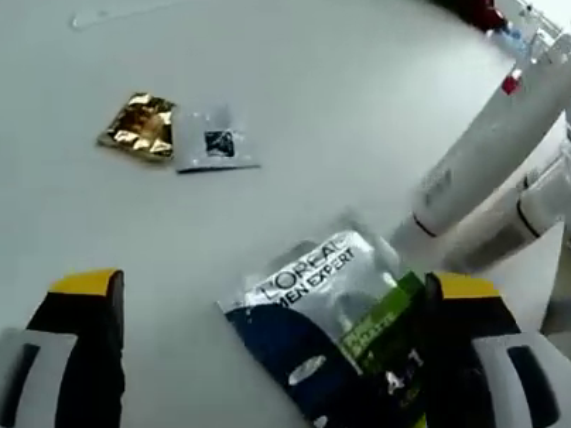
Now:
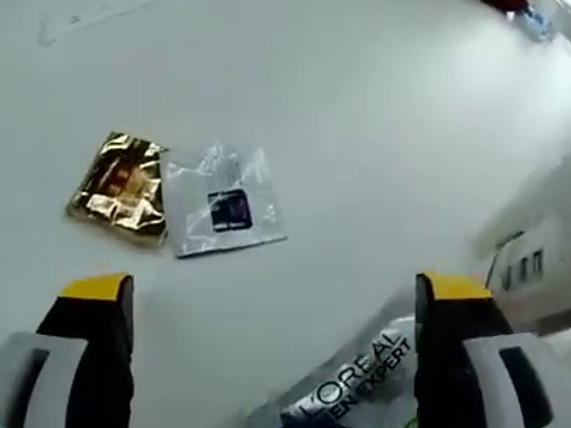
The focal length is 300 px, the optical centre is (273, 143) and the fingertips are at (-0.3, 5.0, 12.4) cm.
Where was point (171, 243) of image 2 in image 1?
[175, 163]
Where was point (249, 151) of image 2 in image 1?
[238, 111]
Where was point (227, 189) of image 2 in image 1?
[219, 130]
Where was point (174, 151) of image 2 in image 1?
[182, 106]
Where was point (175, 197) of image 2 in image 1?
[181, 133]
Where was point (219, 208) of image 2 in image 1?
[212, 141]
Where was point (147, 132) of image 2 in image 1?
[162, 93]
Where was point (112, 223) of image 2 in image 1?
[132, 148]
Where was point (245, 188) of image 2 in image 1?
[232, 132]
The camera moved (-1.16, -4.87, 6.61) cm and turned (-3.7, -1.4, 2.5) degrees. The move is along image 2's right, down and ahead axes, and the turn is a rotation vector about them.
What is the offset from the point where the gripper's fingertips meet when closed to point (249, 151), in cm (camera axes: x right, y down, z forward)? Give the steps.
In image 1: (238, 111)
Lens distortion: small
With the camera's turn undone = (238, 111) rotated by (3.7, 1.4, -2.5) degrees = (243, 93)
Shift in y = 93 - 151 = -58 px
Pixels from centre = 93 - 143 = -50 px
Depth = (focal length * move down - pixels from centre * move ahead) / shift = (300 * (-4.87) - (-50) * 6.61) / (-58) = (-1461 - (-330.5)) / (-58) = -1130.5 / (-58) = 19.5 cm
Right of the camera = (x - centre x) * depth / focal length = (249 - 273) * 19.5 / 300 = -1.6 cm
Down from the camera = (y - centre y) * depth / focal length = (151 - 143) * 19.5 / 300 = 0.5 cm
From the fingertips = (right, down, depth) - fingertips = (-1.6, 0.5, 19.5) - (-0.3, 5.0, 12.4) = (-1.3, -4.5, 7.1) cm
Between the fingers? no
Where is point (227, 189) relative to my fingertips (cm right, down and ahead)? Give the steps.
In image 1: (219, 130)
Lens distortion: small
With the camera's turn undone = (219, 130) rotated by (3.7, 1.4, -2.5) degrees = (225, 113)
Shift in y = 113 - 189 = -76 px
Pixels from centre = 113 - 143 = -30 px
Depth = (focal length * move down - pixels from centre * move ahead) / shift = (300 * (-4.87) - (-30) * 6.61) / (-76) = (-1461 - (-198.3)) / (-76) = -1262.7 / (-76) = 16.6 cm
Right of the camera = (x - centre x) * depth / focal length = (227 - 273) * 16.6 / 300 = -2.5 cm
Down from the camera = (y - centre y) * depth / focal length = (189 - 143) * 16.6 / 300 = 2.5 cm
From the fingertips = (right, down, depth) - fingertips = (-2.5, 2.5, 16.6) - (-0.3, 5.0, 12.4) = (-2.2, -2.5, 4.2) cm
Between the fingers? no
